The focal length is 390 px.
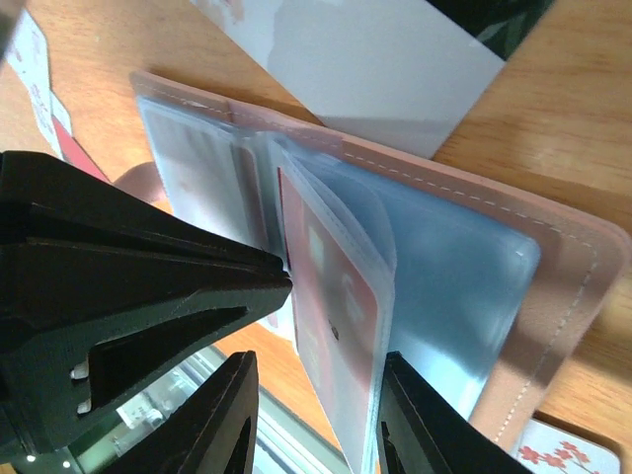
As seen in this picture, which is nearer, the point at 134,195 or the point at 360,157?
the point at 360,157

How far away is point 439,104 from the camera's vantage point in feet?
0.243

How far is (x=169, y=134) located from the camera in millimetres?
133

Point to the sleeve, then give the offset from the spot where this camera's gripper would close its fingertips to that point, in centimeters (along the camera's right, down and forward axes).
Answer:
[346, 326], offset (0.7, -1.3, -0.6)

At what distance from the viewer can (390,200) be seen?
0.273 ft

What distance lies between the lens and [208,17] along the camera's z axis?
105 millimetres

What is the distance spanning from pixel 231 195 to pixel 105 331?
0.059 meters

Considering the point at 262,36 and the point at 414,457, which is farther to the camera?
the point at 262,36

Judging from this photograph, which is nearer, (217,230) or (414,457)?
(414,457)

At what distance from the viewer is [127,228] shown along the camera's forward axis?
9.8 centimetres

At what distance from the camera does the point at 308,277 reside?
107 millimetres

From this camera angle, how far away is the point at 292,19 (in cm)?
8.7

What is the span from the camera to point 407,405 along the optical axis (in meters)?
0.067

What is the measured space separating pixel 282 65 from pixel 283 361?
150 mm

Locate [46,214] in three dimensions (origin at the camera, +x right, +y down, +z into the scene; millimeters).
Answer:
(-60, -4, 87)

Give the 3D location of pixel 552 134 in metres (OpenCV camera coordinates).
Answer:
(0.040, -0.016, 0.064)

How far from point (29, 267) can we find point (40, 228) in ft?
0.063

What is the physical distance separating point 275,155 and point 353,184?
0.027 metres
